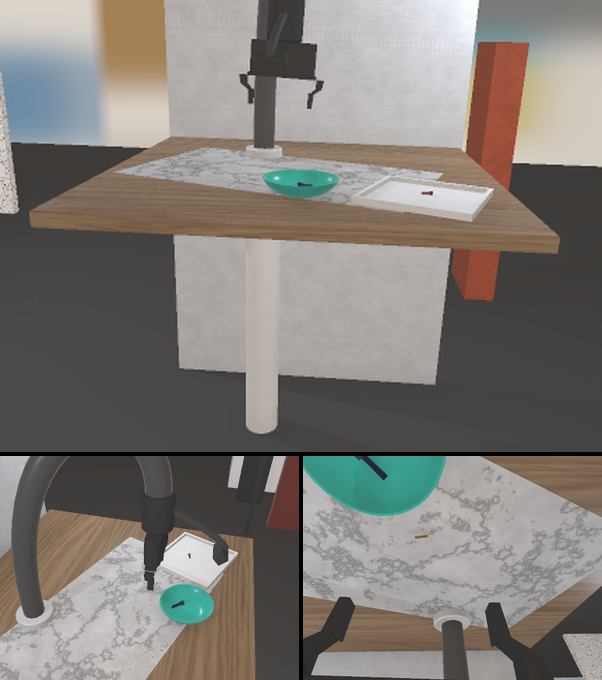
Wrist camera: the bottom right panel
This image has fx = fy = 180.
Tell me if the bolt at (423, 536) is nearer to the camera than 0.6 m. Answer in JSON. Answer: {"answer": true}
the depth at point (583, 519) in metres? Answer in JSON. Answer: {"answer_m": 0.283}
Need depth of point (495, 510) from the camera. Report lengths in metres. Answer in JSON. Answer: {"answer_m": 0.258}
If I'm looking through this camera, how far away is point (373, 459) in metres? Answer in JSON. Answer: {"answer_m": 0.194}
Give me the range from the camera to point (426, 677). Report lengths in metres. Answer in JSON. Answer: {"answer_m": 0.586}
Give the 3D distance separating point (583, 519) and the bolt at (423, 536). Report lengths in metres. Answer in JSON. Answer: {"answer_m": 0.230}
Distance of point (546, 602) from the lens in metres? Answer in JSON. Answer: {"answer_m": 0.441}
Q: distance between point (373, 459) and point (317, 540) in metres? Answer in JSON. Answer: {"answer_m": 0.155}
